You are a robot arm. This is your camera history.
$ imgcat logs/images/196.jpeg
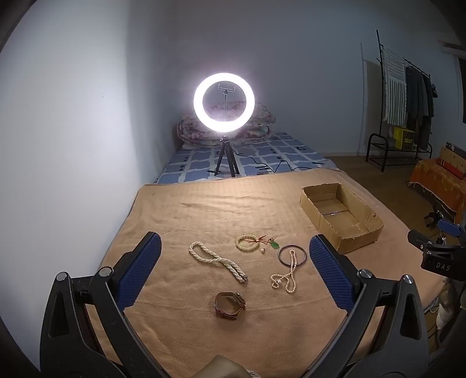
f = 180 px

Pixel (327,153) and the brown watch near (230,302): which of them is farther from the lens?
pixel (327,153)
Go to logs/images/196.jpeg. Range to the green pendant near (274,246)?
43.4 cm
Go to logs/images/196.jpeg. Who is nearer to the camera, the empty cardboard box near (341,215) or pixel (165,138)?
the empty cardboard box near (341,215)
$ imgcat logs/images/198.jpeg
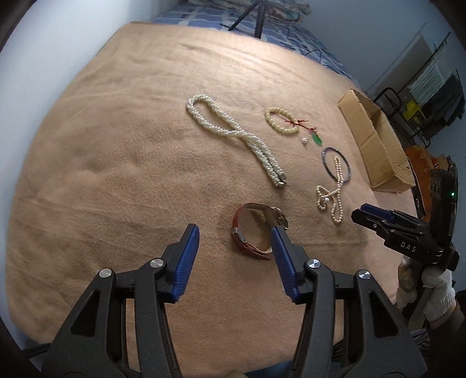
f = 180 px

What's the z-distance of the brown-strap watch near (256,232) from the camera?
19.2 cm
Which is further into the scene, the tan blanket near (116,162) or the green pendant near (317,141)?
the green pendant
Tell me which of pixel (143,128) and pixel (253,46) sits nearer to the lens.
pixel (143,128)
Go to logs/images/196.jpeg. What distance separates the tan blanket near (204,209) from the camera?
60.2 cm
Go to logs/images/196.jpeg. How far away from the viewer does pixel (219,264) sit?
39.7 cm
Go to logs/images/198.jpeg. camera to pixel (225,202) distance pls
19.5 cm
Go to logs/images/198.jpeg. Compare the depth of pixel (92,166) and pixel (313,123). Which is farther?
pixel (313,123)
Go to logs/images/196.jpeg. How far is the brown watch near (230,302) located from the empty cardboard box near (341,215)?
42.6 cm
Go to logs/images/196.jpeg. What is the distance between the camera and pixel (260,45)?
139.7 cm
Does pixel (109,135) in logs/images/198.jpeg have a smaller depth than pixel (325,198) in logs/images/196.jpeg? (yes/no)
yes
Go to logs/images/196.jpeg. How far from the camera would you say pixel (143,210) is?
60.1 cm
